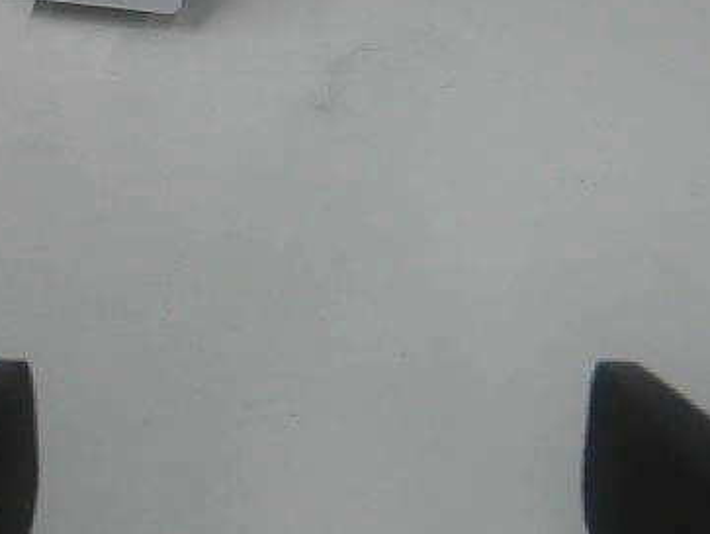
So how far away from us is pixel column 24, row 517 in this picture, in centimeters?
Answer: That's 11.6 cm.
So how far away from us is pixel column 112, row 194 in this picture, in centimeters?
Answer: That's 45.3 cm.
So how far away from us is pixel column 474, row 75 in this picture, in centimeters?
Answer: That's 52.1 cm.
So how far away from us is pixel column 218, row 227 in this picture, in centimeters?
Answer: That's 44.5 cm.
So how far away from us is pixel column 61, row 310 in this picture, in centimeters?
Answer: That's 41.4 cm.
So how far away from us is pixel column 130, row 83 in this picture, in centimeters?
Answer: That's 49.9 cm.
